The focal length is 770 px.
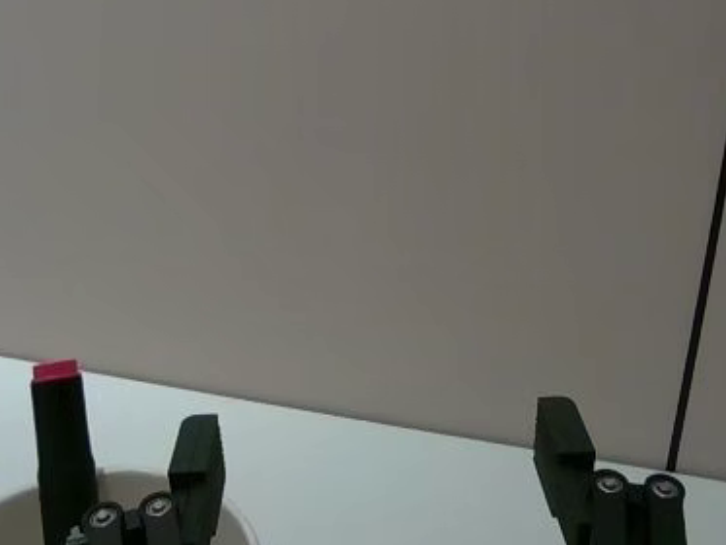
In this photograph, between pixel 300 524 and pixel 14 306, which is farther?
pixel 14 306

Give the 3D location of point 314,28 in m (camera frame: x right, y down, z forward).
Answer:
(-0.023, -0.116, 0.355)

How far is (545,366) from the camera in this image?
409 millimetres

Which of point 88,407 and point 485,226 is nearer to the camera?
point 485,226

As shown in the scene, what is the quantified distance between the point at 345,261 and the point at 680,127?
178 millimetres

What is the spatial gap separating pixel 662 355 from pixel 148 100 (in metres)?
0.294

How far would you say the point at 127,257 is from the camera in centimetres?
45.0

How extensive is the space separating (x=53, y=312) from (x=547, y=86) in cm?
33.2

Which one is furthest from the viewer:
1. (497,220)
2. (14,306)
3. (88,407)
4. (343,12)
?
(14,306)

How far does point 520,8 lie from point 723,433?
0.240m

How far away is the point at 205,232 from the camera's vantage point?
16.81 inches

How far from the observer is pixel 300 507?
1.256ft

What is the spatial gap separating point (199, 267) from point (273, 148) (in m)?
0.090

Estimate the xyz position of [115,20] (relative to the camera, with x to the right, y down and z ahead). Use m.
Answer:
(-0.126, -0.129, 0.380)

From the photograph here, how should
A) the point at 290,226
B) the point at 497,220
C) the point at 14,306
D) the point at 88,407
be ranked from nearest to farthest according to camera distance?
the point at 497,220, the point at 290,226, the point at 88,407, the point at 14,306

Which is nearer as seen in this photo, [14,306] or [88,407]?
[88,407]

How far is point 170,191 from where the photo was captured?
42.0 cm

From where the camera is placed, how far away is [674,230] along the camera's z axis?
14.00 inches

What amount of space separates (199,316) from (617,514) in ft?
1.136

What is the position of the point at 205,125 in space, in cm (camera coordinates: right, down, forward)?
(-8.2, -7.7, 39.5)

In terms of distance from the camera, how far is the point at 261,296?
1.434 ft

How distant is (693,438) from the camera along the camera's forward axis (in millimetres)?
407

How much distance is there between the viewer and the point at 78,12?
0.384 m
